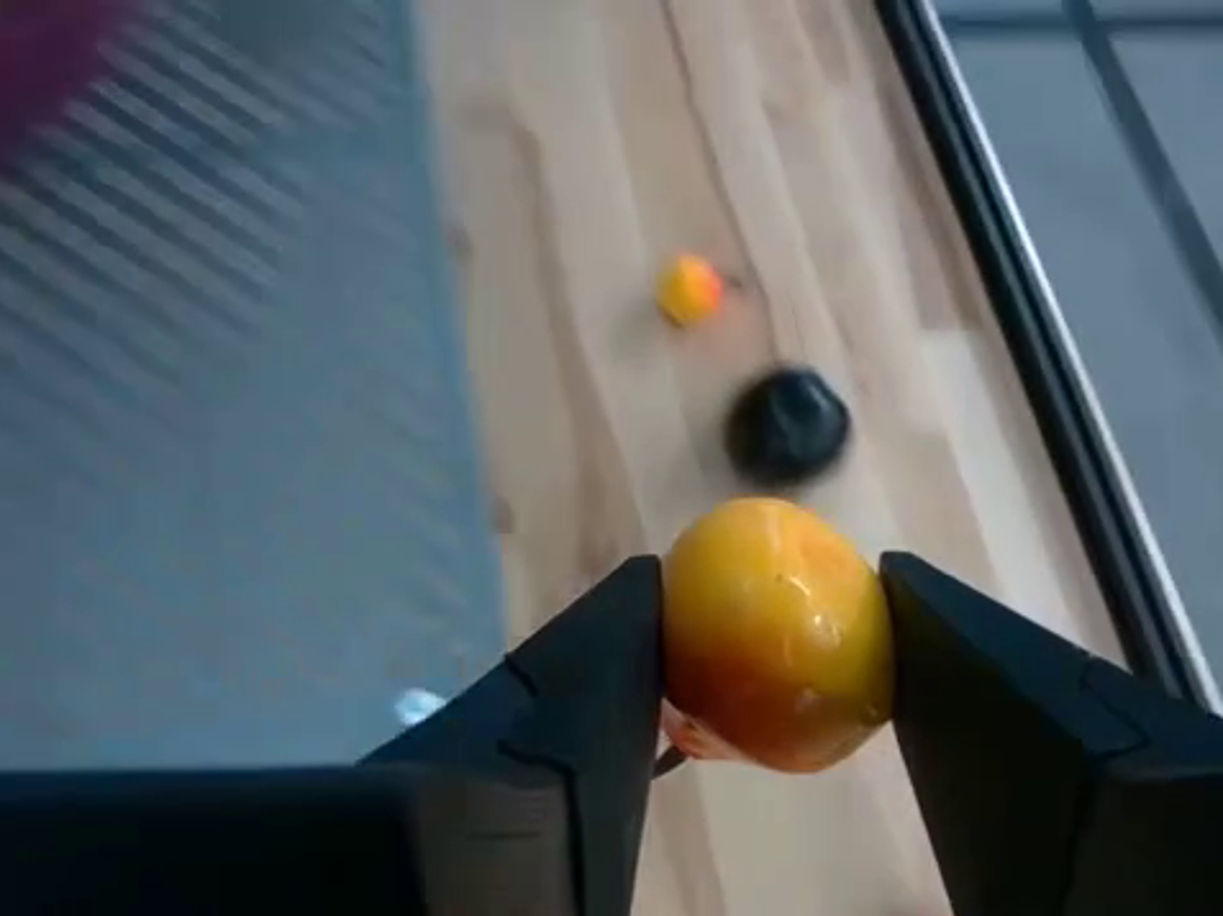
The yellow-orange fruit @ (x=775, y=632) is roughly 2.5 centimeters across.
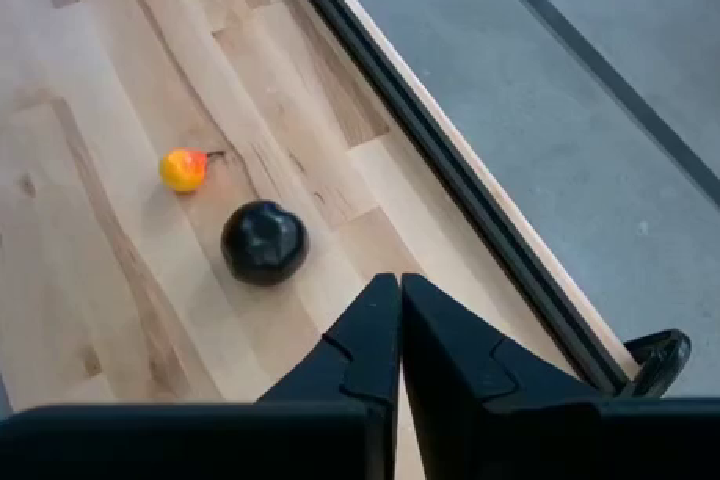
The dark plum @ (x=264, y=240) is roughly 5.6 centimeters across.
